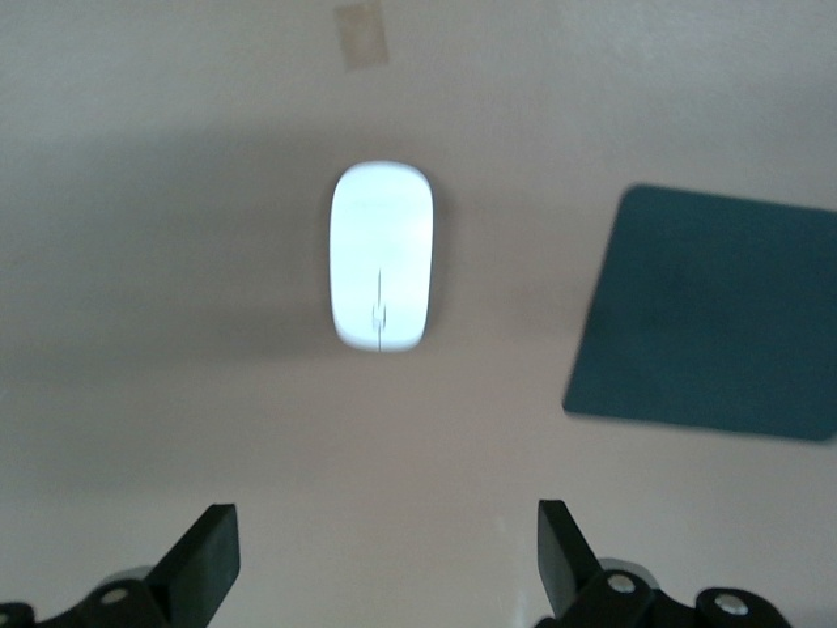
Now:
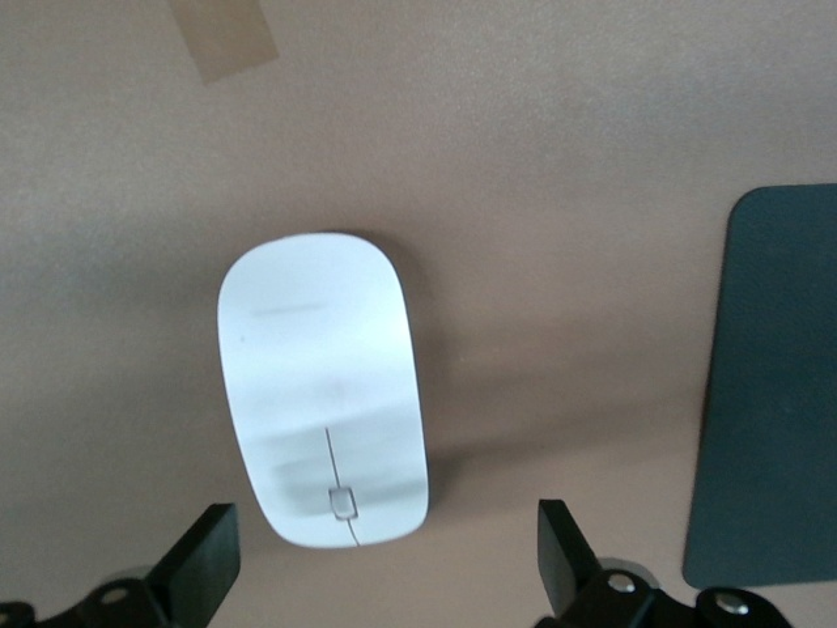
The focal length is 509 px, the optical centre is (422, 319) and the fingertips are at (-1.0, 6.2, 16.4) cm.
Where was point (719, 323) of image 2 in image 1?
[606, 262]
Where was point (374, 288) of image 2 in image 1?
[419, 204]
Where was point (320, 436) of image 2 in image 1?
[375, 274]
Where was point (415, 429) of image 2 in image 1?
[426, 284]
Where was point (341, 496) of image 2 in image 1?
[379, 312]
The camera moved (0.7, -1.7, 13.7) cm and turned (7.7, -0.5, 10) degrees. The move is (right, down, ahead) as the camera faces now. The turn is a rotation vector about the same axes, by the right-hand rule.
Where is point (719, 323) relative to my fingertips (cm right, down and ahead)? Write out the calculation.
Match in image 1: (606, 262)
Lens distortion: small
With the camera's turn undone = (606, 262) rotated by (-7.7, 0.5, -10) degrees = (602, 299)
Disparity in x = 602 - 719 = -117 px
Pixels from centre = 602 - 422 = 180 px
Depth = (focal length * move right - pixels from centre * move ahead) / disparity = (509 * 0.7 - 180 * 13.7) / (-117) = (356.3 - 2466) / (-117) = -2109.7 / (-117) = 18.0 cm
Right of the camera = (x - centre x) * depth / focal length = (719 - 422) * 18.0 / 509 = 10.5 cm
Down from the camera = (y - centre y) * depth / focal length = (323 - 319) * 18.0 / 509 = 0.1 cm
From the fingertips = (right, down, depth) - fingertips = (10.5, 0.1, 18.0) - (-1.0, 6.2, 16.4) = (11.5, -6.1, 1.6) cm
Between the fingers? no
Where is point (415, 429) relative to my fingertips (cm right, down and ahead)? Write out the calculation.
Match in image 1: (426, 284)
Lens distortion: small
With the camera's turn undone = (426, 284) rotated by (-7.7, 0.5, -10) degrees = (430, 352)
Disparity in y = 352 - 429 = -77 px
Pixels from centre = 352 - 319 = 33 px
Depth = (focal length * move down - pixels from centre * move ahead) / disparity = (509 * (-1.7) - 33 * 13.7) / (-77) = (-865.3 - 452.1) / (-77) = -1317.4 / (-77) = 17.1 cm
Right of the camera = (x - centre x) * depth / focal length = (415 - 422) * 17.1 / 509 = -0.2 cm
Down from the camera = (y - centre y) * depth / focal length = (429 - 319) * 17.1 / 509 = 3.7 cm
From the fingertips = (right, down, depth) - fingertips = (-0.2, 3.7, 17.1) - (-1.0, 6.2, 16.4) = (0.8, -2.5, 0.7) cm
Between the fingers? no
